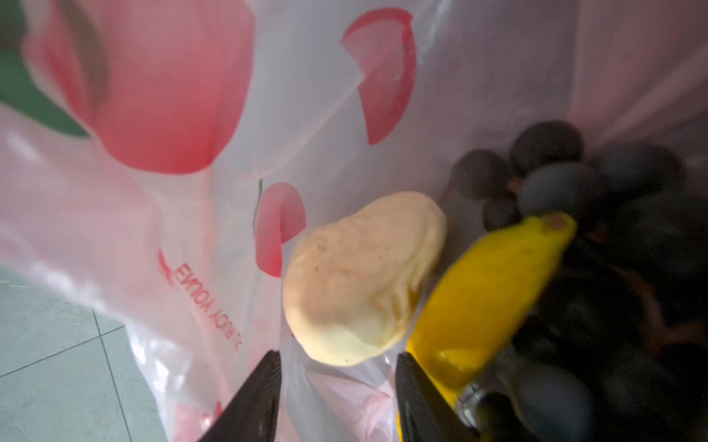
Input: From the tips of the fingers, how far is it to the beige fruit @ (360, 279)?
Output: 3.1 cm.
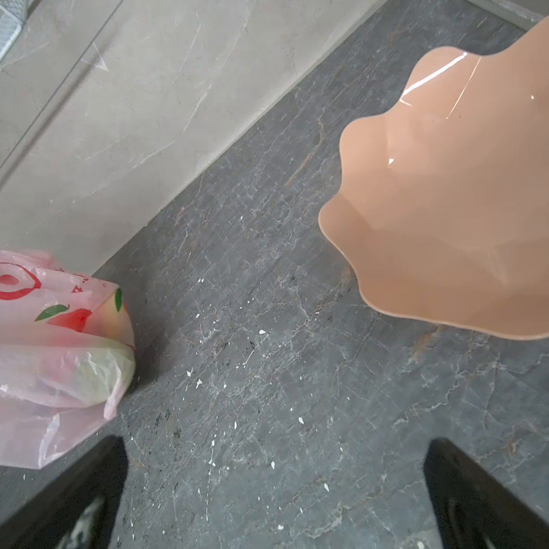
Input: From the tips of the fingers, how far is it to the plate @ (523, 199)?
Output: 29.0 cm.
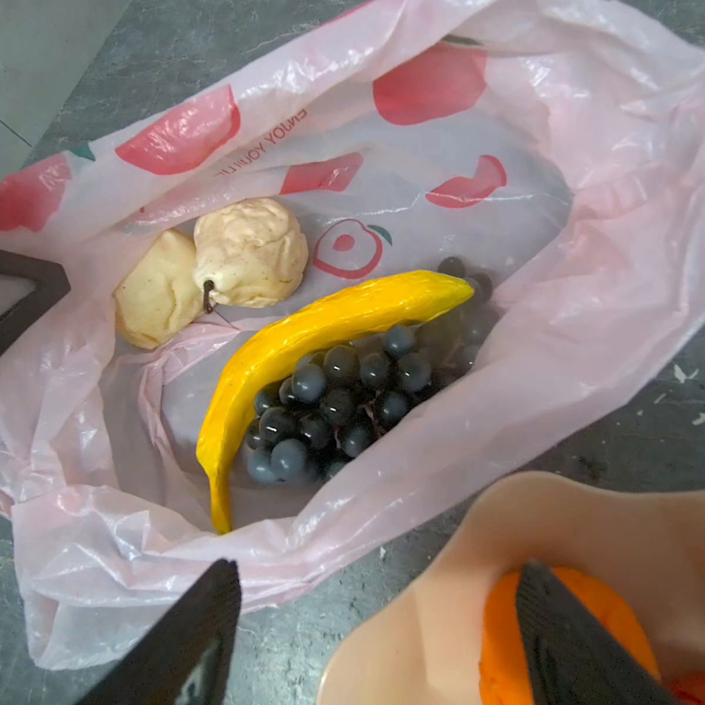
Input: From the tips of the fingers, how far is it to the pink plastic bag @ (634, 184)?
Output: 15.9 cm.
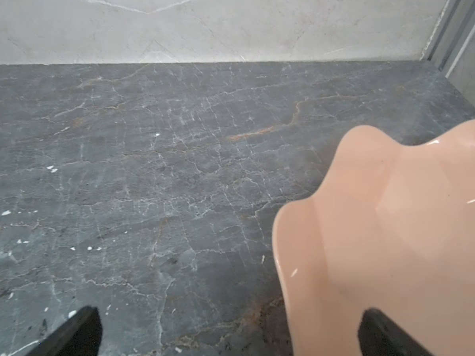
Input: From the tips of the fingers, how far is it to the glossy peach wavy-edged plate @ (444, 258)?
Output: 17.7 cm.
